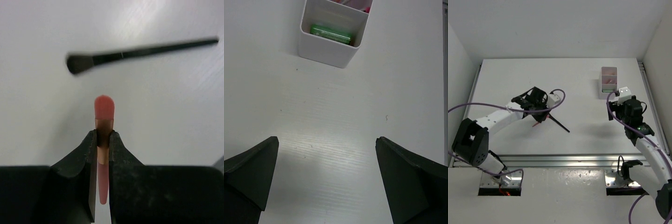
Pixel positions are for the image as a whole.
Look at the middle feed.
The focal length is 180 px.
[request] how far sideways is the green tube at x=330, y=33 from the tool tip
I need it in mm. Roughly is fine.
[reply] 6 mm right
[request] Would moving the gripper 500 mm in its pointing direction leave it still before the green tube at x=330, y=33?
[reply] No
